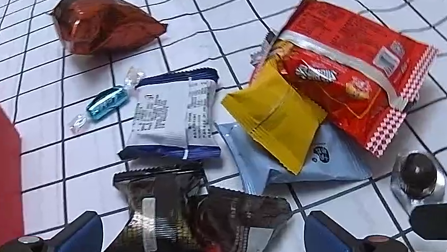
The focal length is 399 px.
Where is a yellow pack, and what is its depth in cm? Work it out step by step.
Pixel: (274, 118)
Edge pixels: (250, 82), (310, 150)
Size in pixels = √((310 − 250)² + (150 − 82)²) = 91 px
Actual size ≈ 5.0 cm
Distance = focal length × actual size / size in pixels = 399 × 5.0 / 91 = 21.9 cm
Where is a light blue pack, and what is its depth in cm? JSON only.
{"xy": [261, 169], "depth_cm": 21.5}
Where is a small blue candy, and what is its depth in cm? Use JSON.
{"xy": [105, 102], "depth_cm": 29.9}
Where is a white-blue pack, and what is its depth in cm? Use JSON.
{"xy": [173, 114], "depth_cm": 26.5}
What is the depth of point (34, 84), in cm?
34.8
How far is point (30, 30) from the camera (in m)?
0.42
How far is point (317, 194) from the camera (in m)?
0.22
